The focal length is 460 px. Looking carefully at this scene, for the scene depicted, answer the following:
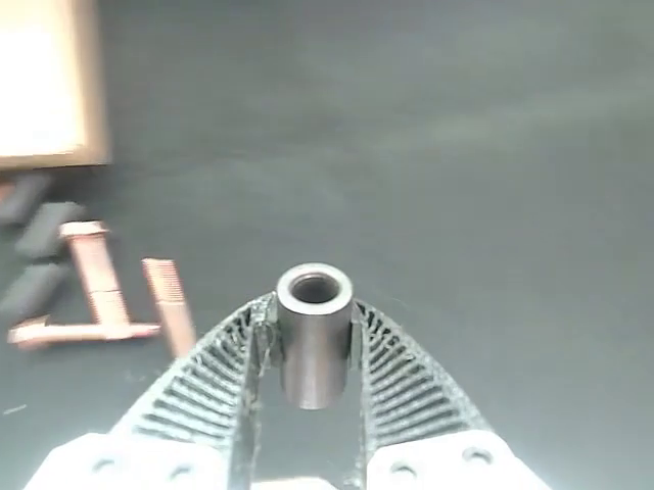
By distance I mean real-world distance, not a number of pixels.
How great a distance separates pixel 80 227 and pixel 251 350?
245 millimetres

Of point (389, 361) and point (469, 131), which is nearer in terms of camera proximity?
point (389, 361)

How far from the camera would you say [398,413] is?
9.0cm

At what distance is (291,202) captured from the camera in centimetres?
31.9

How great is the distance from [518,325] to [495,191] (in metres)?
0.093

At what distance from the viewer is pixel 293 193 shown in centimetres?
31.9

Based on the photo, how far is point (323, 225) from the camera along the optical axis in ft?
1.043

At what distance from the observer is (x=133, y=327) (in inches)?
11.89

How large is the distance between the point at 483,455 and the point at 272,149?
0.271m

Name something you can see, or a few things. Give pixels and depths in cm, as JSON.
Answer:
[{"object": "black desk", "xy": [480, 153], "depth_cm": 32.7}, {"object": "shallow open brown cardboard box", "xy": [46, 83], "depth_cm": 29.8}, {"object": "short grey metal sleeve", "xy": [315, 352], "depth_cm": 12.2}]

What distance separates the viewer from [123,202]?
31.3cm

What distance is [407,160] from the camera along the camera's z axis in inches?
12.79

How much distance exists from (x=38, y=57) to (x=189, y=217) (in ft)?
0.464

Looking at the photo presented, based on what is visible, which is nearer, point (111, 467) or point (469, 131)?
point (111, 467)

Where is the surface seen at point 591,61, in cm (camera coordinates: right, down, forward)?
(19.4, -12.8, 33.6)

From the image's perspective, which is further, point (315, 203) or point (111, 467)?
point (315, 203)

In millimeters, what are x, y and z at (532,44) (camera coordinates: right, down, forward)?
(152, -141, 338)

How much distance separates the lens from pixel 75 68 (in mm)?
298
